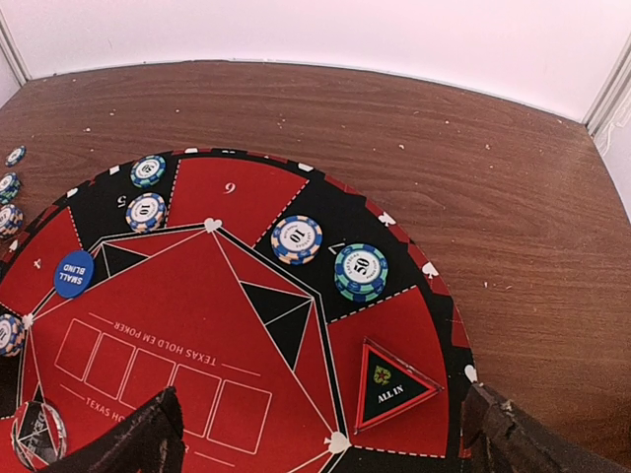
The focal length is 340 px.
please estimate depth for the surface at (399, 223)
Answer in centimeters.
29.3 centimeters.
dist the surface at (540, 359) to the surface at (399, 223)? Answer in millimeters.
Estimated: 174 millimeters.
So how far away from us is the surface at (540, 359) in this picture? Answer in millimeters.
Somewhere near 222 millimeters.
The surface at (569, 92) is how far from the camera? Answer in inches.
It's 16.1 inches away.
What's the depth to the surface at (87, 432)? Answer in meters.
It's 0.179 meters away.
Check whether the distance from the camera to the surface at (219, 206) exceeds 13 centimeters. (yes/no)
yes
